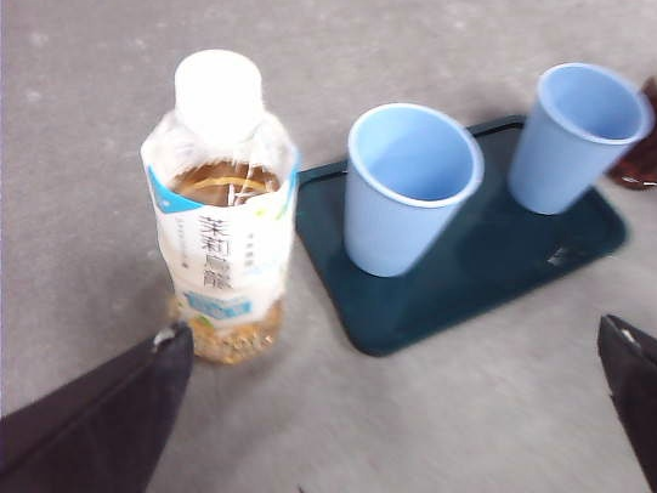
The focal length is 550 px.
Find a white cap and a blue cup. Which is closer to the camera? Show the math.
White cap: pixel (220, 107), depth: about 20.2 cm
Blue cup: pixel (414, 159), depth: about 39.0 cm
Comparison: 20.2 < 39.0
Closer to the camera: white cap
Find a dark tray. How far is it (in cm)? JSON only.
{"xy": [498, 250], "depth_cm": 44.6}
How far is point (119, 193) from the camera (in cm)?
40.9
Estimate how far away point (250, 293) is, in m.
0.279
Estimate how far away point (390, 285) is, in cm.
40.4
